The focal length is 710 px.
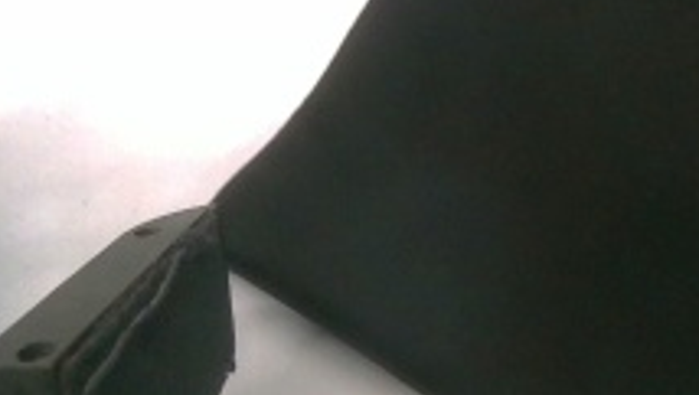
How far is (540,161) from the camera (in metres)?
0.109

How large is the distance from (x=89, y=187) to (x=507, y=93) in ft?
0.254

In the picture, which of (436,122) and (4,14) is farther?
(4,14)

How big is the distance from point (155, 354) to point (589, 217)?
6.4cm

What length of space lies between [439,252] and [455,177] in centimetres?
1.3

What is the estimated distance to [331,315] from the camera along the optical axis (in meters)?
0.112

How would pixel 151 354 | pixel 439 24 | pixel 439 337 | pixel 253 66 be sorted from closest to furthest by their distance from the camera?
pixel 151 354, pixel 439 337, pixel 439 24, pixel 253 66

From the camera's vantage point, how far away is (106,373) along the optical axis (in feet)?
0.225

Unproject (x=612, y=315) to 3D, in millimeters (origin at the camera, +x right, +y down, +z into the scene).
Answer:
(37, 17, 97)

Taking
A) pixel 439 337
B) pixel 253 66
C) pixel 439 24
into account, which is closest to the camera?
pixel 439 337

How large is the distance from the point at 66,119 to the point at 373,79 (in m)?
0.062

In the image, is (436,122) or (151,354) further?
(436,122)

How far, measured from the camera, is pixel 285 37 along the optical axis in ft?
0.470

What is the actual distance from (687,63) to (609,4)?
18mm

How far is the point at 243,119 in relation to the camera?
0.138m

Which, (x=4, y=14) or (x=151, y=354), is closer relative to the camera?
(x=151, y=354)

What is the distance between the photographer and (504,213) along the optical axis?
0.105 metres

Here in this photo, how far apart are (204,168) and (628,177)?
2.98 inches

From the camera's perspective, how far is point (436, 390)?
10.7 cm

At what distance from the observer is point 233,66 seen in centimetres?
14.2

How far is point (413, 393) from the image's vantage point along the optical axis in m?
0.111

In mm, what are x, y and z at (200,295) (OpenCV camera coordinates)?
(-17, 12, 88)

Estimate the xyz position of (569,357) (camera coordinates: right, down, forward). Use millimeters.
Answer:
(31, 22, 95)
